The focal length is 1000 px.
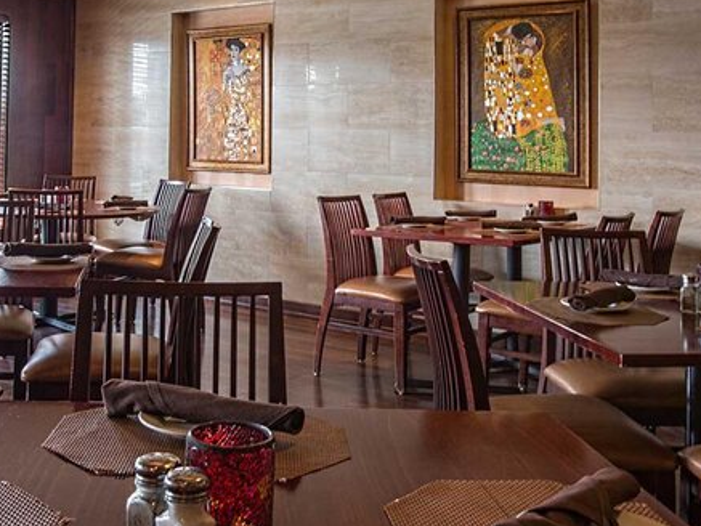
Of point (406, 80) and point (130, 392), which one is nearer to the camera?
point (130, 392)

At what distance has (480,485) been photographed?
1327 millimetres

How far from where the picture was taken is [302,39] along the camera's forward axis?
7305 millimetres

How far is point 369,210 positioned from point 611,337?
4.76 meters

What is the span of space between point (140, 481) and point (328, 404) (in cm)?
376

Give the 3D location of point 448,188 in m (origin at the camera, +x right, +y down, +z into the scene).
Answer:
(0.66, -0.50, 6.78)

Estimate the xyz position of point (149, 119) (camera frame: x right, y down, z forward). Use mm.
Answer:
(-1675, -1199, 8251)

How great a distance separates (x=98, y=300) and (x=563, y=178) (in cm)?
436

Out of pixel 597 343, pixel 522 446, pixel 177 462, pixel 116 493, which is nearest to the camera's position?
pixel 177 462

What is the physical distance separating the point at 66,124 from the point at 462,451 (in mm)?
7862

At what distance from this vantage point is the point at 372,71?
6.94 m

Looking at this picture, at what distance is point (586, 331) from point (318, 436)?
1169 mm

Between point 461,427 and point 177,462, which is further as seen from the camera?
point 461,427

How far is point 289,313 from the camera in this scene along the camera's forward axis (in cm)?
734

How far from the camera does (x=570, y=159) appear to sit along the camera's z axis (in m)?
6.29

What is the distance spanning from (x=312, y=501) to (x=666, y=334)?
1482mm

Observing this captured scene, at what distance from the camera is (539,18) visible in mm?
6324

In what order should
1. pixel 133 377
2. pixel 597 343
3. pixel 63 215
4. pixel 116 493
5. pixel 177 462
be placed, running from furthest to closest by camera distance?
1. pixel 63 215
2. pixel 133 377
3. pixel 597 343
4. pixel 116 493
5. pixel 177 462

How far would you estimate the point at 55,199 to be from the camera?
7.56 m

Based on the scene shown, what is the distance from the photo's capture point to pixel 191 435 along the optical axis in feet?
3.59

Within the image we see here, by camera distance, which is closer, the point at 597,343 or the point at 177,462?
the point at 177,462

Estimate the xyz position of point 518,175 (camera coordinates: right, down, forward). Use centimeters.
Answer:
(109, -57, 656)

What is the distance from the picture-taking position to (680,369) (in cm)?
321
